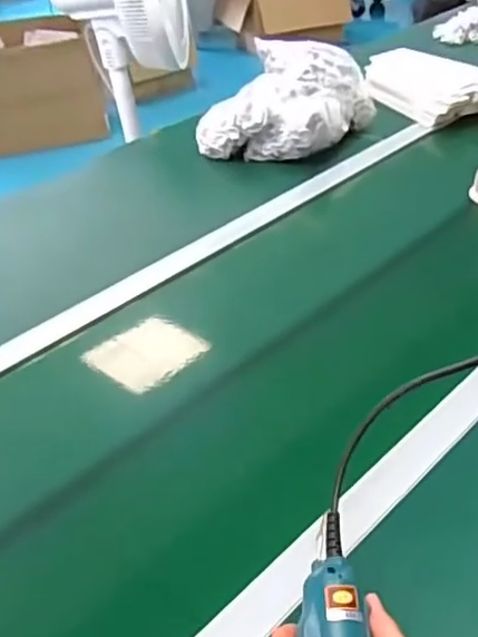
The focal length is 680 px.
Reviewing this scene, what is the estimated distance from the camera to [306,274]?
3.945 ft

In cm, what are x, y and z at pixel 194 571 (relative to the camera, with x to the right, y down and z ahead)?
(-7.2, 40.8, 106.4)

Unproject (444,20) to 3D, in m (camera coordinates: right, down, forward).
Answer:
(0.459, -0.655, 1.559)

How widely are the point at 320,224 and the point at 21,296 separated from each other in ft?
1.88

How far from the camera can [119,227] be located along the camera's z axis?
4.470 feet

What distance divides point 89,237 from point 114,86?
0.988 ft

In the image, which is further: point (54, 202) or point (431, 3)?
point (431, 3)

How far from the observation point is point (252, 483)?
3.708 feet

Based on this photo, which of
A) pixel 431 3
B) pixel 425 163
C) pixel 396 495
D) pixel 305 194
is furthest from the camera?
pixel 431 3

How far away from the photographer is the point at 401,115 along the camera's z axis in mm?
1214

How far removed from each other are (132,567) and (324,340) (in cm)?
50.4

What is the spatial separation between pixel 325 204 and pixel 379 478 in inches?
26.45

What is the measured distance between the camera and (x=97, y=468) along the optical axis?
1.03 metres

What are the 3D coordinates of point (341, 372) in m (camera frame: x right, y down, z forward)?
(0.189, 0.100, 1.230)

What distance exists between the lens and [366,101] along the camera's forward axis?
1.18 meters

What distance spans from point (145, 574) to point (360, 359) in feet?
1.74

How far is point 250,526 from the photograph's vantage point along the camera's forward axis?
3.671 feet

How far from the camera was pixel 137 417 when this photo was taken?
1.10 metres

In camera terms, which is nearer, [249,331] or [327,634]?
[327,634]

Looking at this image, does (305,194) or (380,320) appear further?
(380,320)

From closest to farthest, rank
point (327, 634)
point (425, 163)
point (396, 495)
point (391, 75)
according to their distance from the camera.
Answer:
point (327, 634)
point (396, 495)
point (425, 163)
point (391, 75)

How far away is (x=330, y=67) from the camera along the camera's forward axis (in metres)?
1.16

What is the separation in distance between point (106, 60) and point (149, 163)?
8.93 inches
